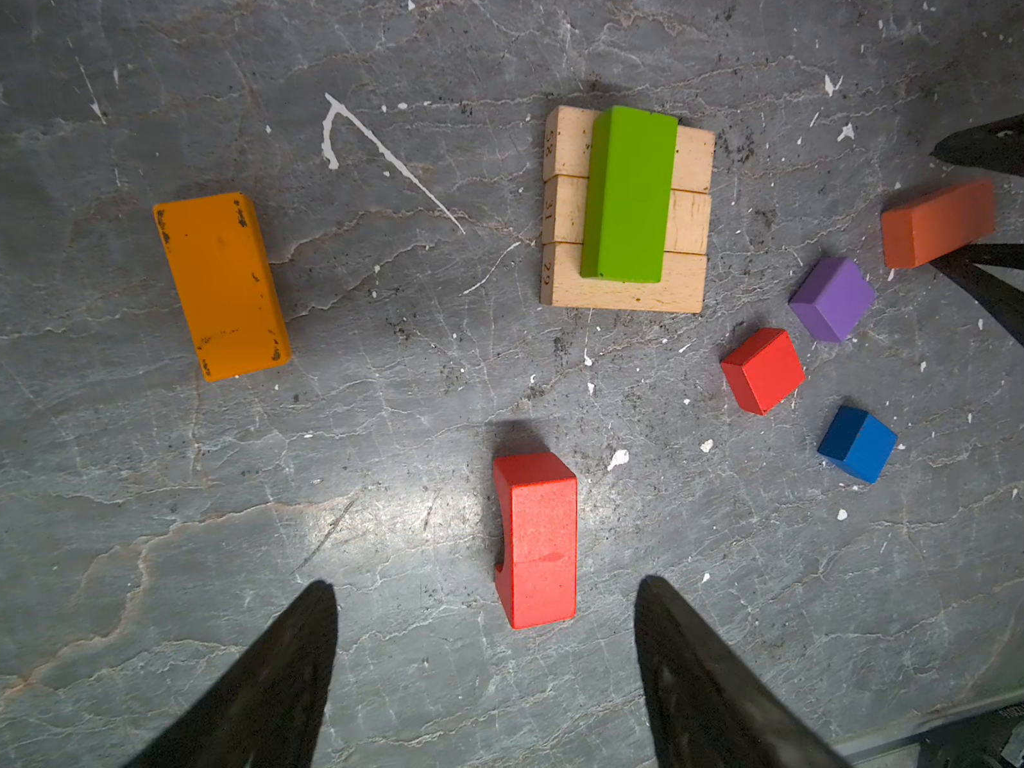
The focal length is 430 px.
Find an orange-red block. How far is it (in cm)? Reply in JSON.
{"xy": [537, 483], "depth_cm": 17.6}
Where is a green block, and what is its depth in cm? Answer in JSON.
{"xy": [636, 135], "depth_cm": 16.4}
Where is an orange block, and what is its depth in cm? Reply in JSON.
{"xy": [208, 229], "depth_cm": 14.9}
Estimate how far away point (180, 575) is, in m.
0.17
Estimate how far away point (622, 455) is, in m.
0.22
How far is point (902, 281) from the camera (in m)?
0.25
